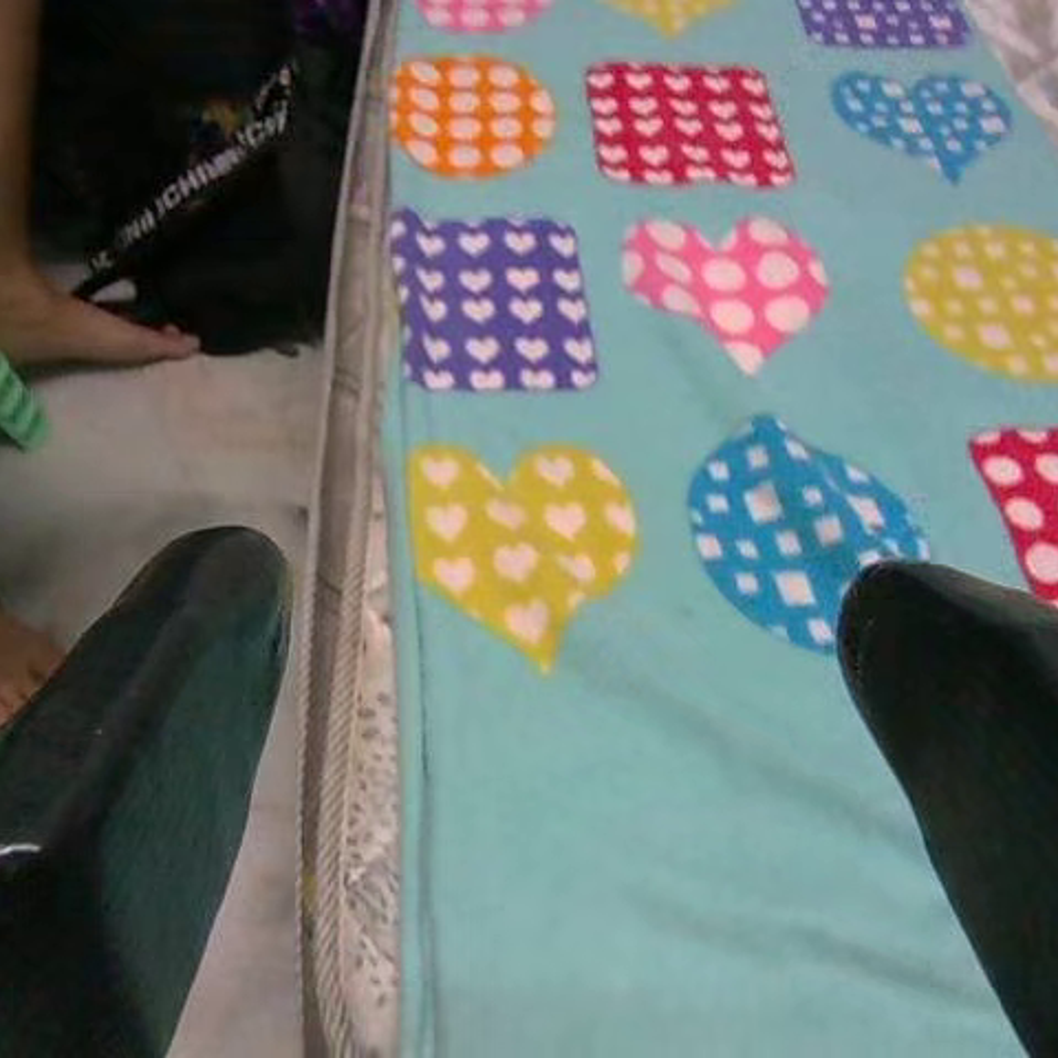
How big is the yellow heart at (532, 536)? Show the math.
Actual span: about 12.5 cm
Edges: (417, 450), (606, 591)
Span in pixels = sqrt((606 - 417)^2 + (591 - 450)^2) = 236 px
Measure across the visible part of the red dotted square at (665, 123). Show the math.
Actual span: about 13.7 cm
Edges: (595, 122), (782, 126)
Span in pixels = sqrt((782 - 595)^2 + (126 - 122)^2) = 187 px
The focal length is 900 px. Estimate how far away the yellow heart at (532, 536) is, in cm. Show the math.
Depth = focal length * actual span / span in pixels = 900 * 12.5 / 236 = 47.7 cm
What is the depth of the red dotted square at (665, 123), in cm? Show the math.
Depth = focal length * actual span / span in pixels = 900 * 13.7 / 187 = 65.9 cm
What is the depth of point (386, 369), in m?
0.500
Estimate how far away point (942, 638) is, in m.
0.083
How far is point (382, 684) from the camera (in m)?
0.404
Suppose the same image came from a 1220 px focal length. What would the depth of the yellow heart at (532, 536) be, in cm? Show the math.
Depth = focal length * actual span / span in pixels = 1220 * 12.5 / 236 = 64.6 cm
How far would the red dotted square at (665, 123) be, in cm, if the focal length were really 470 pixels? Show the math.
Depth = focal length * actual span / span in pixels = 470 * 13.7 / 187 = 34.4 cm
